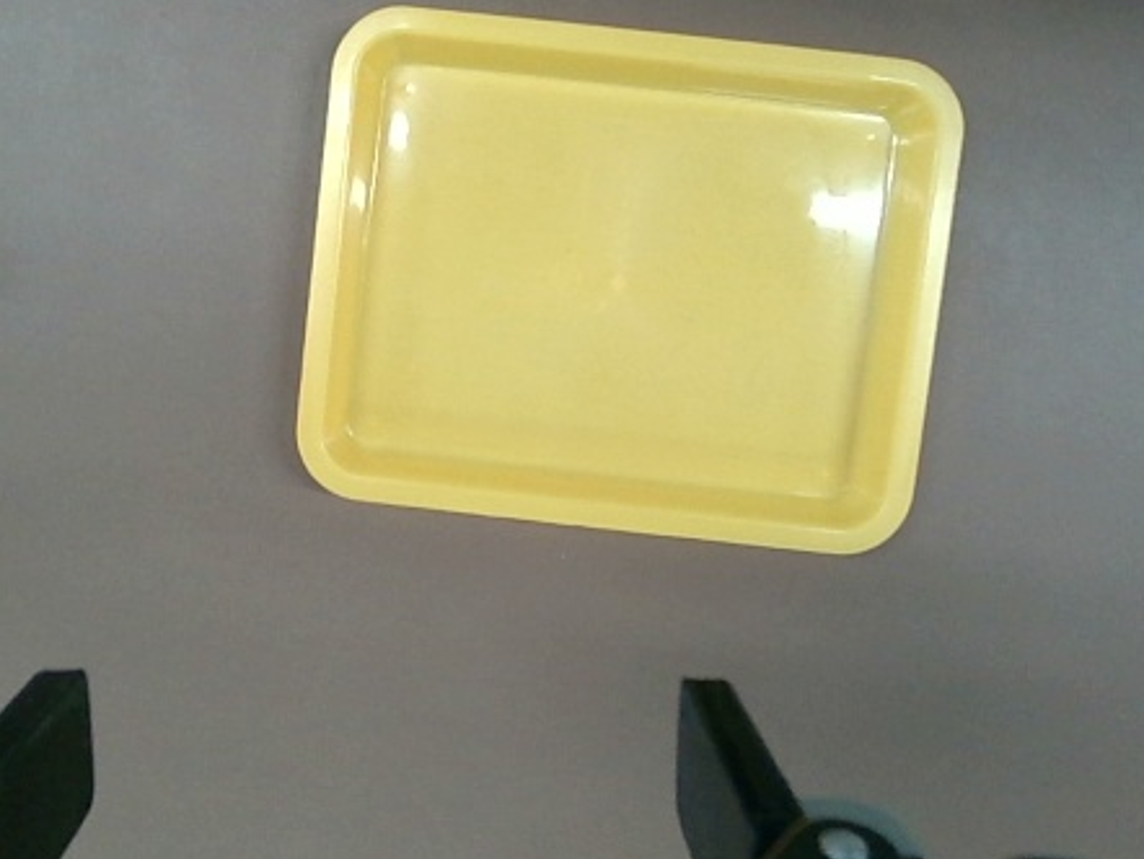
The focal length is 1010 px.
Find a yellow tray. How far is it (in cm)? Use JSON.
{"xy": [627, 278], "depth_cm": 55.7}
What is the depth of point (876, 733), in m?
0.567
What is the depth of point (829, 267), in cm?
55.3
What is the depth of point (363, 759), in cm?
58.0
